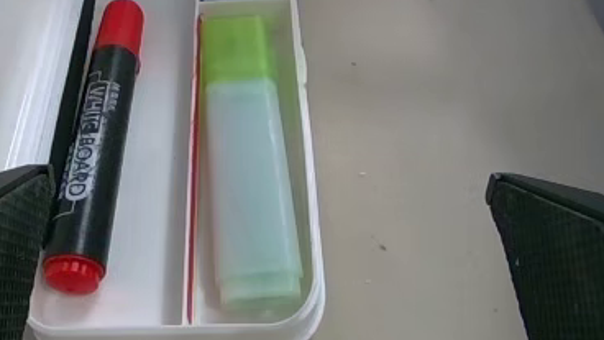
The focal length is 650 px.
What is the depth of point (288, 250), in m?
0.186
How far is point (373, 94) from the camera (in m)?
0.230
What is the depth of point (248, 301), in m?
0.178
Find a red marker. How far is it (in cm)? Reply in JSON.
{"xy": [97, 148], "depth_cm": 20.0}
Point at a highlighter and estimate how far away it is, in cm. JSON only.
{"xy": [243, 165], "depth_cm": 20.7}
